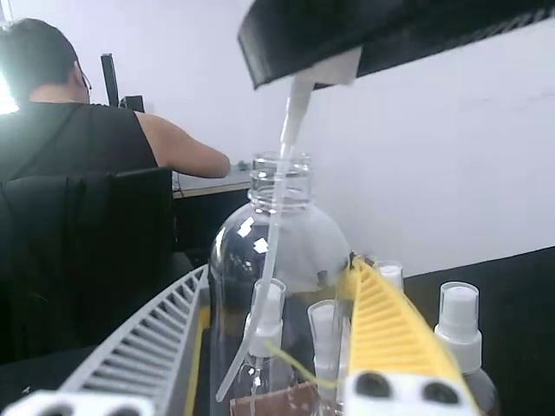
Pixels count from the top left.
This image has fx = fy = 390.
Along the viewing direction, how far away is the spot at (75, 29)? 70.7 inches
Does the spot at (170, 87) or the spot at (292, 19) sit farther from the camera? the spot at (170, 87)
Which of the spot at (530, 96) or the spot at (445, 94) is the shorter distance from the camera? the spot at (530, 96)
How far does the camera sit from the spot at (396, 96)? 47.6 inches
